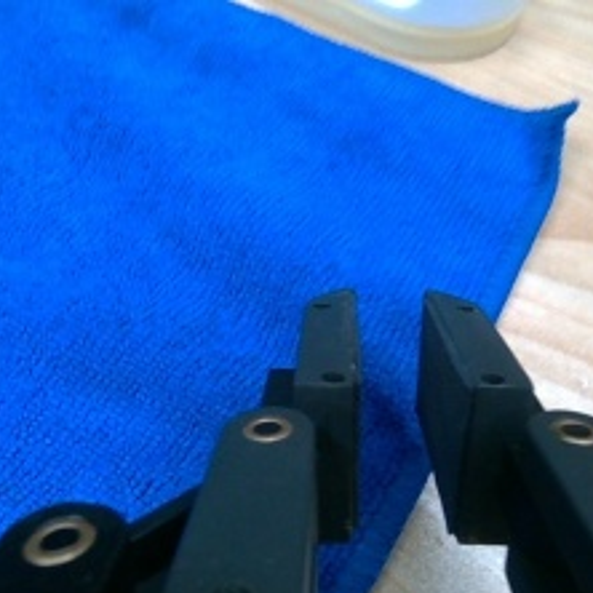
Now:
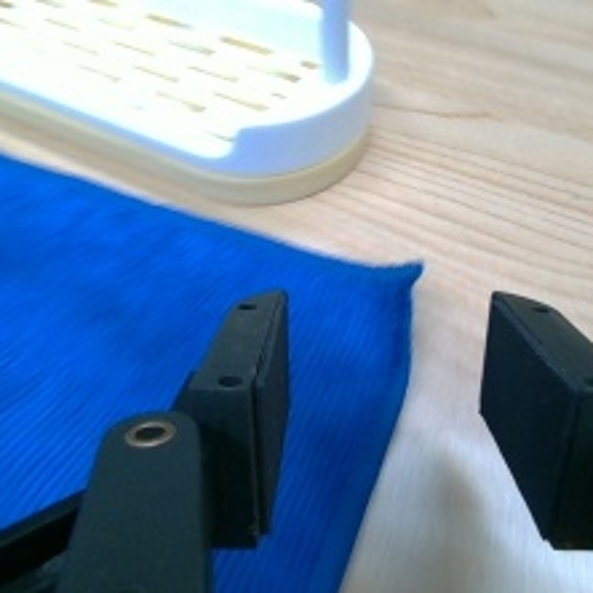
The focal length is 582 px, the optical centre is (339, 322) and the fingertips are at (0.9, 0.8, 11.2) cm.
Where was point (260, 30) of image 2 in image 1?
out of view
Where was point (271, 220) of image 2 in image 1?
[434, 70]
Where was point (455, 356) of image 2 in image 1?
[590, 189]
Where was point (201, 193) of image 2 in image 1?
[375, 41]
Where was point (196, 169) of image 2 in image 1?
[377, 17]
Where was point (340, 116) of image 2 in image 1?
out of view
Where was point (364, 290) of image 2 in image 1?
[518, 127]
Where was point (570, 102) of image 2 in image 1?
out of view
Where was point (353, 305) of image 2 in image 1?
[508, 137]
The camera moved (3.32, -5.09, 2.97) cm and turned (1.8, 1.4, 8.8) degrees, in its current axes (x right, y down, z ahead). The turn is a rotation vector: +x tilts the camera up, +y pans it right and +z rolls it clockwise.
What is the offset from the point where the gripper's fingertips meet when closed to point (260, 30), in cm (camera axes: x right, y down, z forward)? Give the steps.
In image 1: out of view, so can't triangulate
Depth by eye ≈ 19.0 cm
Right of the camera = (x - centre x) · depth / focal length = (260 - 339) · 19.0 / 582 = -2.6 cm
Down from the camera = (y - centre y) · depth / focal length = (30 - 322) · 19.0 / 582 = -9.5 cm
From the fingertips = (right, down, depth) - fingertips = (-2.6, -9.5, 19.0) - (0.9, 0.8, 11.2) = (-3.5, -10.3, 7.8) cm
Between the fingers? no
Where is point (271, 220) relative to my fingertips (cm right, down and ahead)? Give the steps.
In image 1: (434, 70)
Lens distortion: small
With the camera's turn undone = (434, 70) rotated by (-1.8, -1.4, -8.8) degrees = (381, 82)
Disparity in y = 82 - 220 = -138 px
Pixels from centre = 82 - 322 = -240 px
Depth = (focal length · move down - pixels from centre · move ahead) / disparity = (582 · (-5.09) - (-240) · 2.97) / (-138) = (-2962.38 - (-712.8)) / (-138) = -2249.58 / (-138) = 16.3 cm
Right of the camera = (x - centre x) · depth / focal length = (271 - 339) · 16.3 / 582 = -1.9 cm
Down from the camera = (y - centre y) · depth / focal length = (220 - 322) · 16.3 / 582 = -2.9 cm
From the fingertips = (right, down, depth) - fingertips = (-1.9, -2.9, 16.3) - (0.9, 0.8, 11.2) = (-2.8, -3.7, 5.1) cm
Between the fingers? no
